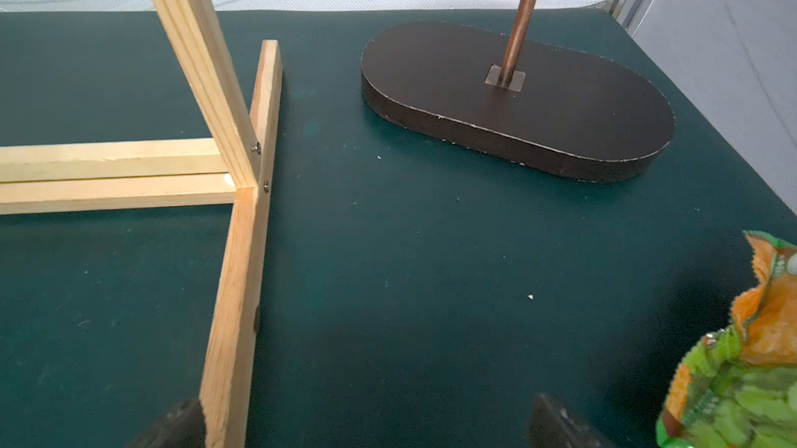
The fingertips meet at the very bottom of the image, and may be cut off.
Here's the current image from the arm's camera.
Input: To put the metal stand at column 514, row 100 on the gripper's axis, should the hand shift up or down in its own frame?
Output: up
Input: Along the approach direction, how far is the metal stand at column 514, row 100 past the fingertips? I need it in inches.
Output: 7.8
